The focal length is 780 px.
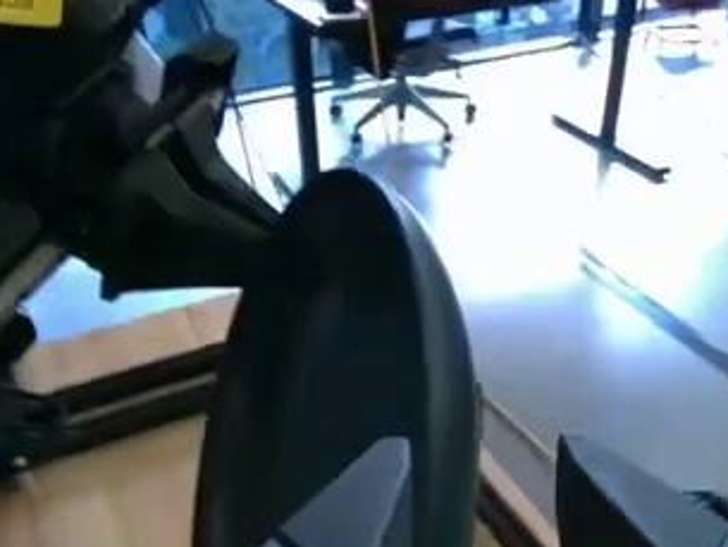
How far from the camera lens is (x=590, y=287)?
248.1cm

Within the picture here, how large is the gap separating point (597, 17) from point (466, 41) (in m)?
0.928

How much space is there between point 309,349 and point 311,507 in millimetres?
224

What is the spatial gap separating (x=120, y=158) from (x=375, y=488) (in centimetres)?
22.9

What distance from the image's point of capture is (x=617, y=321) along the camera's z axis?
2314 mm

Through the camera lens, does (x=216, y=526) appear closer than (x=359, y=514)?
No

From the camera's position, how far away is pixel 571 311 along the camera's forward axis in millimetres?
2365

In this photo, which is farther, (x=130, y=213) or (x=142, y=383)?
(x=142, y=383)

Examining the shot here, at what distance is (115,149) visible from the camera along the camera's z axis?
290 mm

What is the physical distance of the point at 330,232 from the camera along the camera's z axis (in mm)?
280

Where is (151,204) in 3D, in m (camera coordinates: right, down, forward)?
(-0.074, -0.024, 0.281)

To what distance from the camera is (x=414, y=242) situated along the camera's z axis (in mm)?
214

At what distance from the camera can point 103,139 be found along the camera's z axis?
28.9 cm

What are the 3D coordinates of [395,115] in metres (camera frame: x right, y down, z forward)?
(0.155, -0.740, 3.742)

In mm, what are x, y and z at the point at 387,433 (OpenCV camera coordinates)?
(8, 50, 240)

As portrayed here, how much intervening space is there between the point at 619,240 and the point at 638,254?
0.363ft

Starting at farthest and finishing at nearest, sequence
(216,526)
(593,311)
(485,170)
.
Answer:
(485,170), (593,311), (216,526)

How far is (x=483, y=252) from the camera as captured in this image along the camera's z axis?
2723 mm

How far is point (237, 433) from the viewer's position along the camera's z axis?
321 mm

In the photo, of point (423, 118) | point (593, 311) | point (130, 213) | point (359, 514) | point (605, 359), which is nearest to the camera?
point (359, 514)

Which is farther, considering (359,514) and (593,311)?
(593,311)

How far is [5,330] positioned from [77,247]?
3.7cm

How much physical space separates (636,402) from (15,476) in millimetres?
1687
